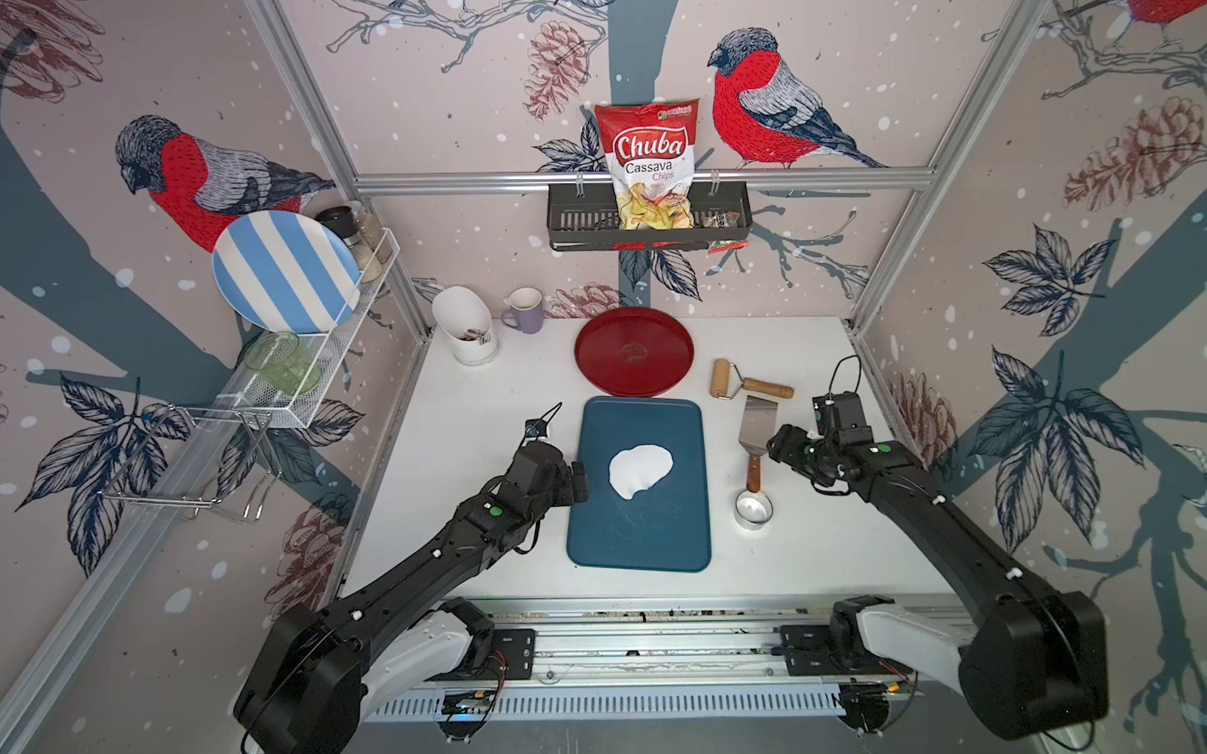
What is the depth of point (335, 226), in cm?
80.6
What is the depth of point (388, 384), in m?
1.15
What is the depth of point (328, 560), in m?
0.89
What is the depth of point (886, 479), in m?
0.56
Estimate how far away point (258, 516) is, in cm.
63.2
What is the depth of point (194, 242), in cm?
63.7
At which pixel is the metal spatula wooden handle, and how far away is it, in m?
(752, 480), 0.857 m
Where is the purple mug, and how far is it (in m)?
(525, 312), 1.164 m
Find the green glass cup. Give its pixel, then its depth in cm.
(280, 357), 71.9 cm
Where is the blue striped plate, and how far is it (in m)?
(285, 272), 0.741 m
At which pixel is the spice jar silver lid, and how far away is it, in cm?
(370, 231), 86.9 cm
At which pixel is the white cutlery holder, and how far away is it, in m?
(464, 313), 1.099 m
